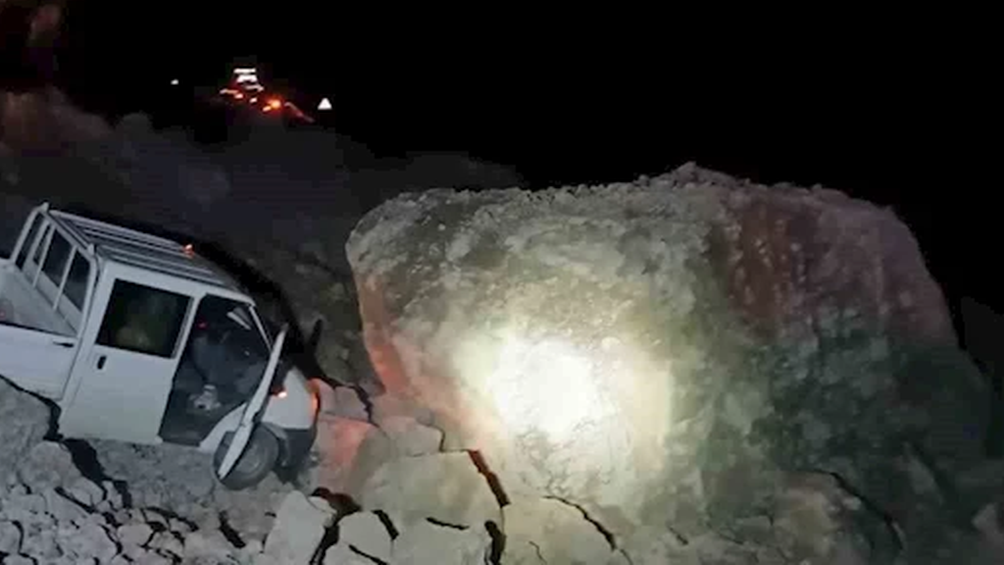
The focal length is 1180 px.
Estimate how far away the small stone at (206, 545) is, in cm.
841.4
